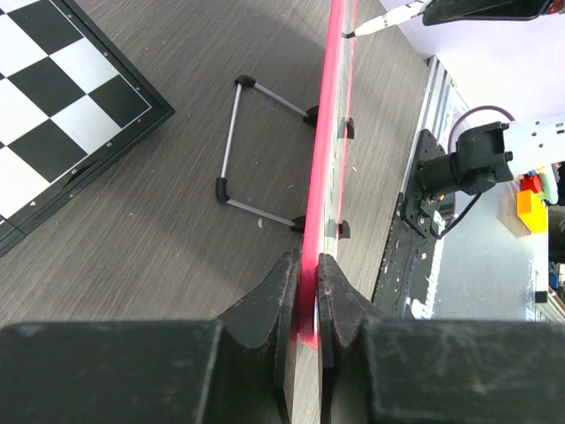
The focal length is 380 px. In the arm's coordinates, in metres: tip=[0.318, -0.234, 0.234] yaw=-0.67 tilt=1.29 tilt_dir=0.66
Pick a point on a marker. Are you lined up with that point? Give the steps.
Marker: at (393, 18)
Where the gripper would land, going straight down: (134, 302)
Gap right in the picture ≈ 0.082 m
Gap up in the picture ≈ 0.182 m
Picture right, in the arm's axes = (cos(yaw), sin(yaw)) = (cos(-0.67), sin(-0.67)) = (0.784, -0.621)
Picture up, in the arm's axes = (-sin(yaw), cos(yaw)) = (0.621, 0.784)
Move = gap right * picture right + gap up * picture up = 0.082 * (0.784, -0.621) + 0.182 * (0.621, 0.784) = (0.177, 0.092) m
Goal = tip + move = (0.318, -0.234) + (0.177, 0.092) = (0.495, -0.142) m
Length of the move = sqrt(0.177^2 + 0.092^2) = 0.199 m
Lined up (within 0.02 m)? 0.199 >= 0.02, so no
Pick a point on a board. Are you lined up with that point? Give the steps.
Board: at (50, 105)
Where the gripper would land, going straight down: (134, 302)
Gap right in the picture ≈ -0.087 m
Gap up in the picture ≈ 0.136 m
Picture right, in the arm's axes = (cos(yaw), sin(yaw)) = (cos(-0.67), sin(-0.67)) = (0.784, -0.621)
Picture up, in the arm's axes = (-sin(yaw), cos(yaw)) = (0.621, 0.784)
Move = gap right * picture right + gap up * picture up = -0.087 * (0.784, -0.621) + 0.136 * (0.621, 0.784) = (0.016, 0.161) m
Goal = tip + move = (0.318, -0.234) + (0.016, 0.161) = (0.334, -0.073) m
Length of the move = sqrt(0.016^2 + 0.161^2) = 0.162 m
Lined up (within 0.02 m)? 0.162 >= 0.02, so no
